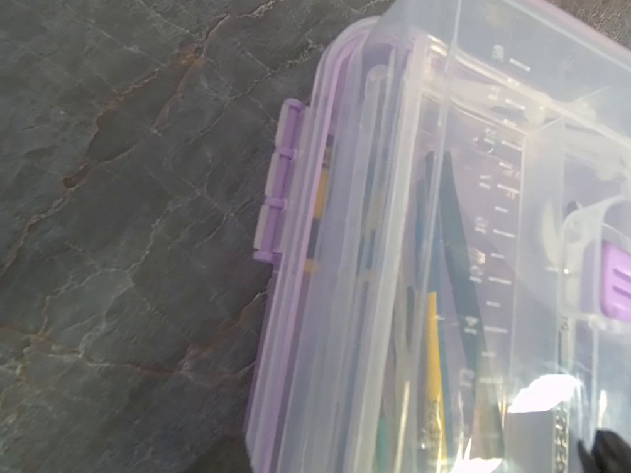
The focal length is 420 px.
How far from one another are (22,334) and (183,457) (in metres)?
0.072

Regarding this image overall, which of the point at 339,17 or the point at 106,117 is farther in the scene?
the point at 339,17

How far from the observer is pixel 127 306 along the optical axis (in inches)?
7.39

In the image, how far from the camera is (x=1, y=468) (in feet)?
0.574

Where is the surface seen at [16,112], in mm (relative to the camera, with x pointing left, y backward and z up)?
(109, -186, 44)

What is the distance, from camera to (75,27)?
0.193 metres

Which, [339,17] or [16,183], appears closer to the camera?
[16,183]

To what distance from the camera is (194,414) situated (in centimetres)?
19.0

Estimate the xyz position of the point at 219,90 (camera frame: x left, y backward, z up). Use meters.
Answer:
(0.041, -0.204, 0.063)

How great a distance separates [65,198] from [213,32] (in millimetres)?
91

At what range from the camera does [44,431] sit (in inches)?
7.02

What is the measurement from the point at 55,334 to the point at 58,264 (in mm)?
24

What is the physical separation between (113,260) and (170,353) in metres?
0.041

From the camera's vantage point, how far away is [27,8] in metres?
0.190

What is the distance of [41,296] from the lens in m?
0.182

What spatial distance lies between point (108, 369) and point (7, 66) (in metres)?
0.114

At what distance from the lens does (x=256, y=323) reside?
0.198 meters

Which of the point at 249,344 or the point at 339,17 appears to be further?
the point at 339,17

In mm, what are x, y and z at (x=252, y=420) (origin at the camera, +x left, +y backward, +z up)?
(24, -190, -72)

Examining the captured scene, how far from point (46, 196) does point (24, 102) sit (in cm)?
3.5

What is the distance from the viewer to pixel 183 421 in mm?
189
